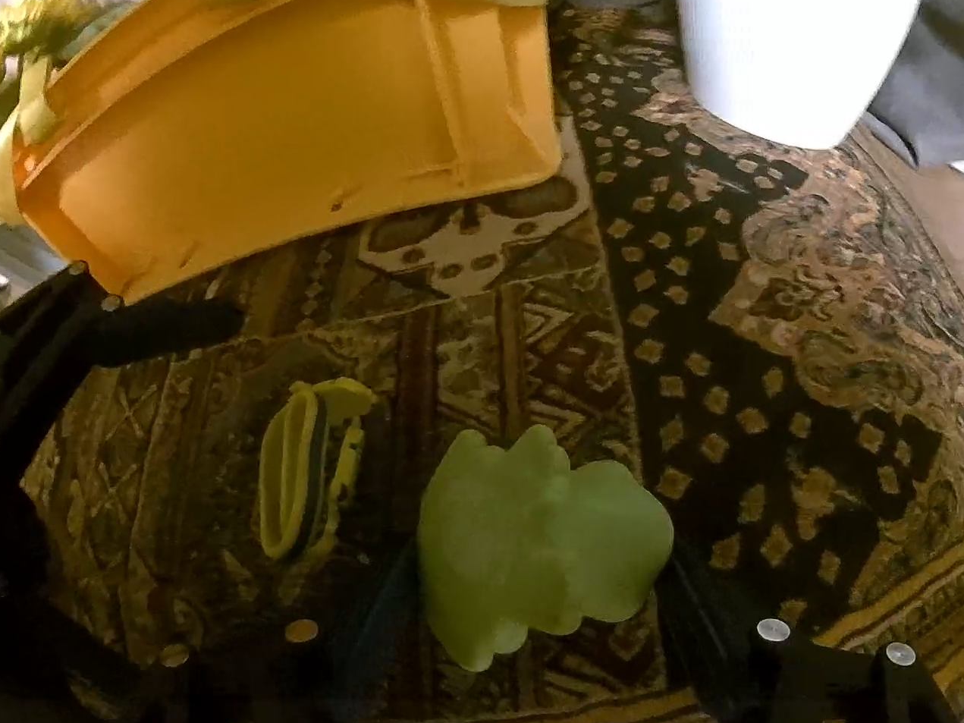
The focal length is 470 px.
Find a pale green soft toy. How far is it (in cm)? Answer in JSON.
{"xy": [541, 550], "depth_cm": 8.8}
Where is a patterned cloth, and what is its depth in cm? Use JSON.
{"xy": [795, 364], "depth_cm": 14.4}
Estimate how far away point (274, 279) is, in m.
0.18
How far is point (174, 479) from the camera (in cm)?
14.7
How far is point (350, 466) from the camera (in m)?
0.13
